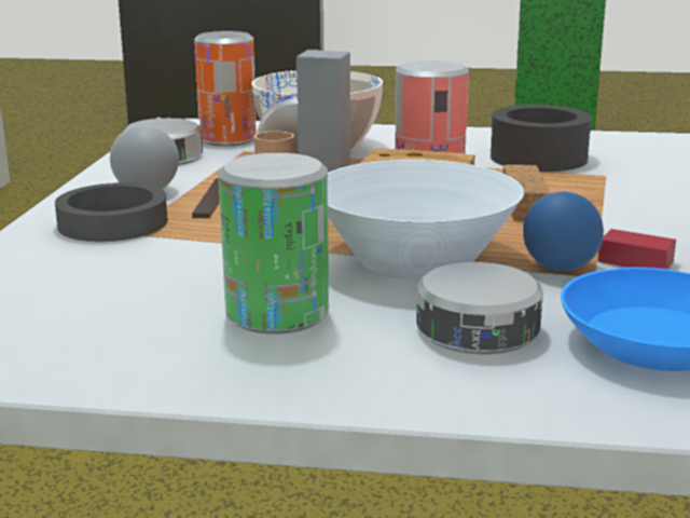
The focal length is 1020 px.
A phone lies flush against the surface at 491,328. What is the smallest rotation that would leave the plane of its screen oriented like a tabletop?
90°

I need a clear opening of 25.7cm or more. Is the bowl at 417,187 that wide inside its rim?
no

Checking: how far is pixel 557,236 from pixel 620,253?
7.2cm

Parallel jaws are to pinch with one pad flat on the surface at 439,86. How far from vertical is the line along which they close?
90°

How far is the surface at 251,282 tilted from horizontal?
90°

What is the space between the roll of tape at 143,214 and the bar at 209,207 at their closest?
2.2cm

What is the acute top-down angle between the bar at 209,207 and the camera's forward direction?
4°

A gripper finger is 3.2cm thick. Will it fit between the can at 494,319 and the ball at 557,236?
yes

